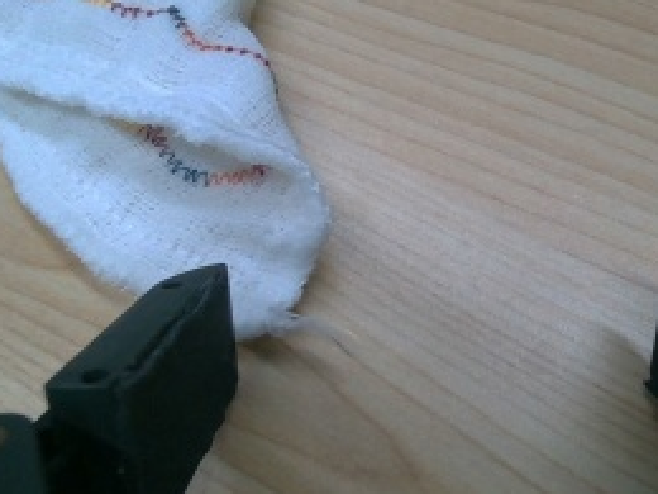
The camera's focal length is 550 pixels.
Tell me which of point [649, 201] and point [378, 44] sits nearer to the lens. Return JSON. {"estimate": "point [649, 201]"}
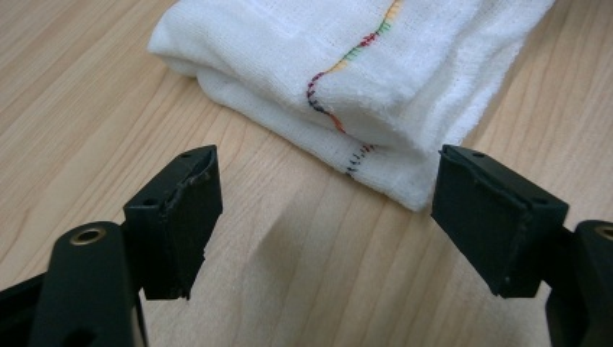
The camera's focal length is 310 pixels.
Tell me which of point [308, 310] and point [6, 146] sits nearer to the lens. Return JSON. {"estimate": "point [308, 310]"}
